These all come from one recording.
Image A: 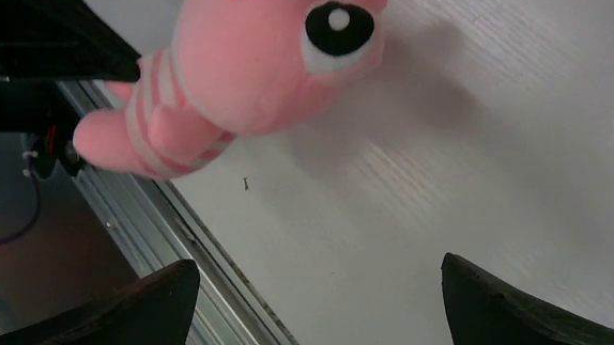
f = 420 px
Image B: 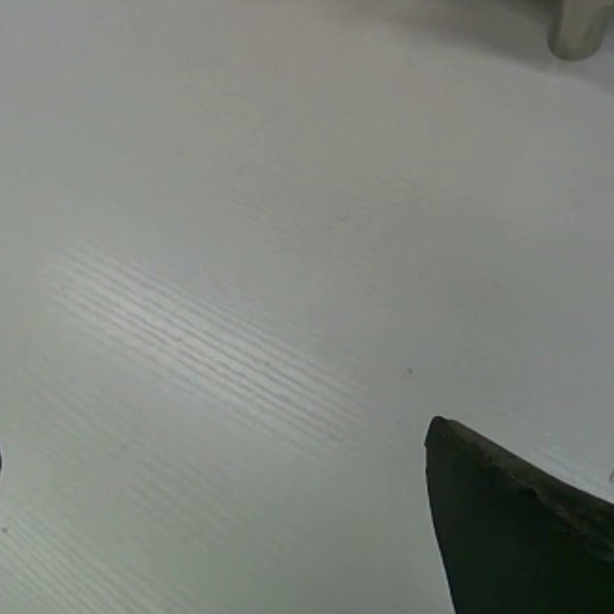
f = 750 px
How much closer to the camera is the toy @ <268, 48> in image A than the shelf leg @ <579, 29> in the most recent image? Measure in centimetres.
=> 16.0 cm
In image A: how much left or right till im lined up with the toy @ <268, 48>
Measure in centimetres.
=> left: 2.1 cm
